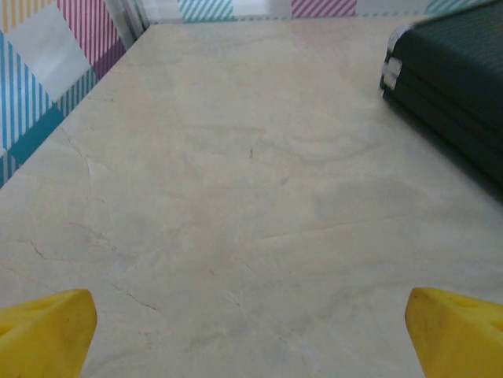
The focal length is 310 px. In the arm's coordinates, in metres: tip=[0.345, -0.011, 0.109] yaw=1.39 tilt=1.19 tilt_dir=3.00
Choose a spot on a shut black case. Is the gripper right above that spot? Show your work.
Shut black case: pixel (455, 87)
Where the gripper would land: (267, 372)
Offset right in the image ≈ 0.133 m
Offset up in the image ≈ 0.145 m
Image right, in the arm's axes = (cos(yaw), sin(yaw)) = (cos(1.39), sin(1.39)) = (0.180, 0.984)
Image up, in the arm's axes = (-sin(yaw), cos(yaw)) = (-0.984, 0.180)
Move = offset right × image right + offset up × image up = 0.133 × (0.180, 0.984) + 0.145 × (-0.984, 0.180) = (-0.119, 0.157) m
Goal = tip + move = (0.345, -0.011) + (-0.119, 0.157) = (0.226, 0.146) m
Length of the move = √((-0.119)² + 0.157²) = 0.197 m
Lined up (within 0.02 m)? 0.197 ≥ 0.02, so no
